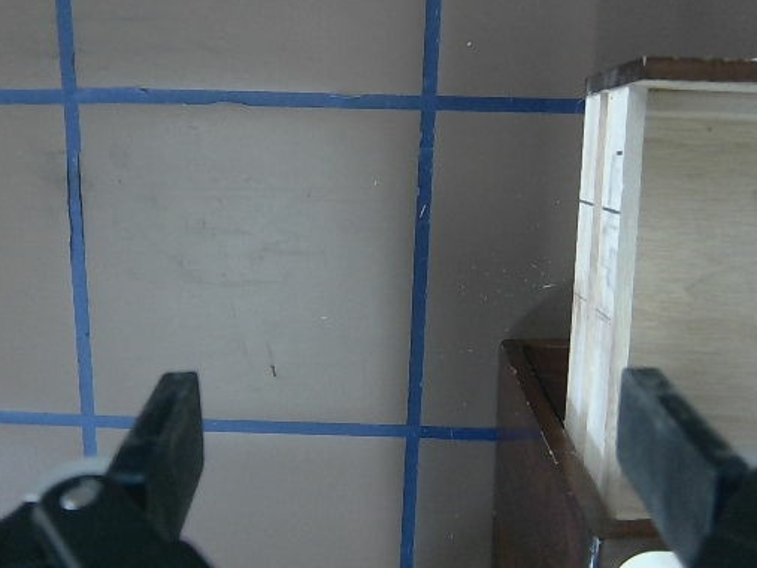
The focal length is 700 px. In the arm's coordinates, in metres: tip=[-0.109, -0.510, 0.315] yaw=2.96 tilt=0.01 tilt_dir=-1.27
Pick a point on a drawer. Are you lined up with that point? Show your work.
Drawer: at (617, 301)
Going straight down, the gripper lands at: (389, 172)
Offset right in the picture ~ 0.098 m
Offset up in the picture ~ -0.035 m
Picture right, in the arm's axes = (cos(yaw), sin(yaw)) = (cos(2.96), sin(2.96)) = (-0.984, 0.181)
Picture up, in the arm's axes = (-sin(yaw), cos(yaw)) = (-0.181, -0.984)
Move = offset right * picture right + offset up * picture up = 0.098 * (-0.984, 0.181) + (-0.035) * (-0.181, -0.984) = (-0.090, 0.052) m
Goal = tip + move = (-0.109, -0.510) + (-0.090, 0.052) = (-0.199, -0.458) m
Length of the move = sqrt((-0.090)**2 + 0.052**2) = 0.104 m
Lined up (within 0.02 m)? 0.104 >= 0.02, so no
